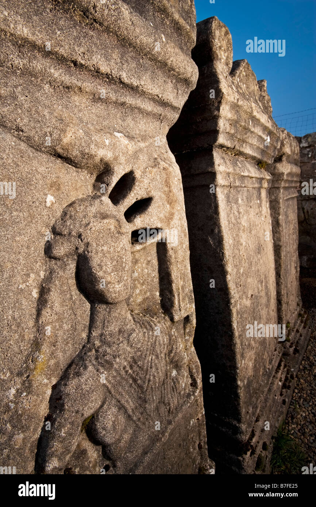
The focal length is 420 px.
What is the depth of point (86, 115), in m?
0.589
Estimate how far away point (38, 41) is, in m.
0.507
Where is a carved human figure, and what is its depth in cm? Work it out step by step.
Location: (111, 350)
Edges: (101, 196), (115, 461)
Apparent size = √((115 - 101)² + (461 - 196)²) = 265 px
Physical size ≈ 38.0 cm
Distance from the camera = focal length · physical size / apparent size = 420 · 38.0 / 265 = 60.2 cm
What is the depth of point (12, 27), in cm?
48.3
